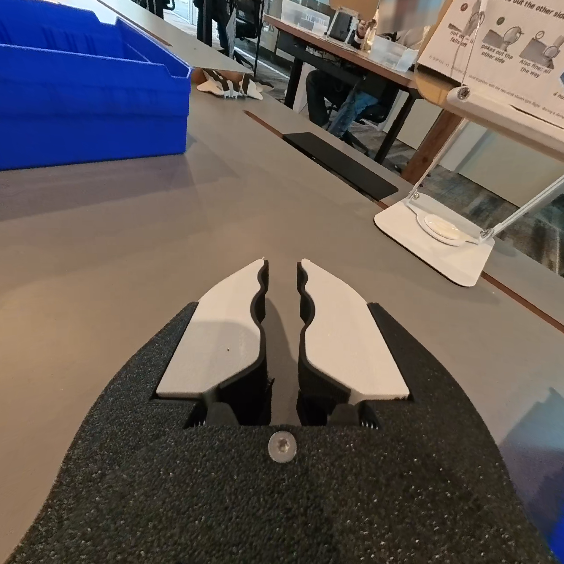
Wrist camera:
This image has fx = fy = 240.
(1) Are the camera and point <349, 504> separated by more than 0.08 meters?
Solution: No
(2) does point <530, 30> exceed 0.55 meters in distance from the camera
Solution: No
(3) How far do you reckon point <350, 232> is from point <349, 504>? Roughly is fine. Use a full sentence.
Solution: The real-world distance between point <350, 232> and point <349, 504> is approximately 0.33 meters.
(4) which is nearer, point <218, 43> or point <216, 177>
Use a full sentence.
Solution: Comparing point <218, 43> and point <216, 177>, the smaller distance from the camera belongs to point <216, 177>.
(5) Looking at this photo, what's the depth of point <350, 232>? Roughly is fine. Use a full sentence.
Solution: Point <350, 232> has a depth from the camera of 0.34 meters.
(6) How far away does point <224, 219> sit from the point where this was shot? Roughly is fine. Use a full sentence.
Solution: The distance between the camera and point <224, 219> comes out to 0.29 meters.
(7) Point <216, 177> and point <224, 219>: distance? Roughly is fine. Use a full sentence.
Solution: The real-world distance between point <216, 177> and point <224, 219> is approximately 0.09 meters.
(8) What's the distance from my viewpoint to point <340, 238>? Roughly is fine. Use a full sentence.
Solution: From the viewpoint of this photo, point <340, 238> is 0.32 meters away.
